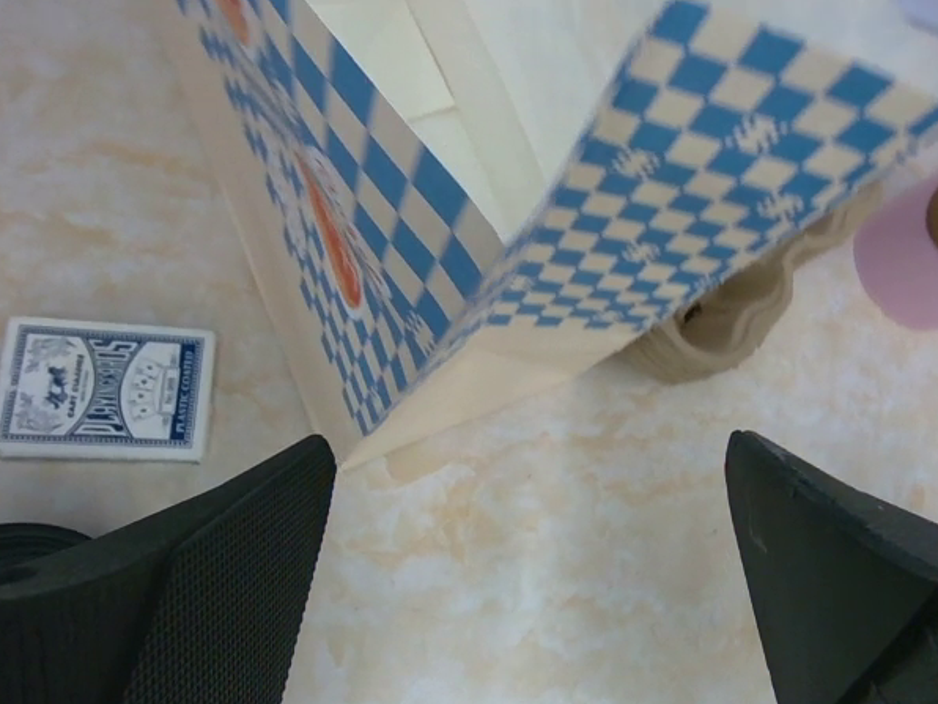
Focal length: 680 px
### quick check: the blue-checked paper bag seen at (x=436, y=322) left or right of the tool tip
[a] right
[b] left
b

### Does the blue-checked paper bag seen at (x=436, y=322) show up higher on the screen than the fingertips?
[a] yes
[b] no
a

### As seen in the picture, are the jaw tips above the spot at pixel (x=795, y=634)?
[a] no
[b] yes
b

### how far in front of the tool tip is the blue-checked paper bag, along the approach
21 millimeters

